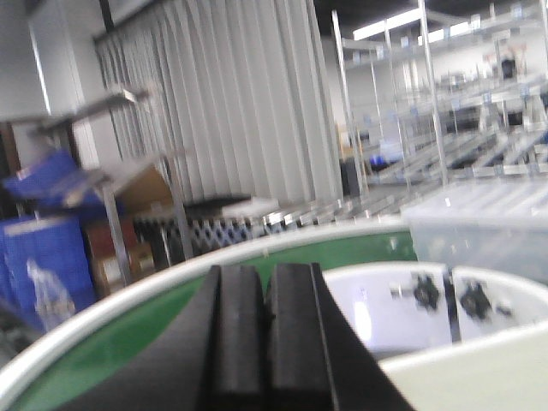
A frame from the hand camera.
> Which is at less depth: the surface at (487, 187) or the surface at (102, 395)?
surface at (102, 395)
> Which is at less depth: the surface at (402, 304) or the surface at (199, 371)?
surface at (199, 371)
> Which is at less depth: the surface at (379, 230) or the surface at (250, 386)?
surface at (250, 386)
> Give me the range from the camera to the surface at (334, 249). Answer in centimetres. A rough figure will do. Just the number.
160
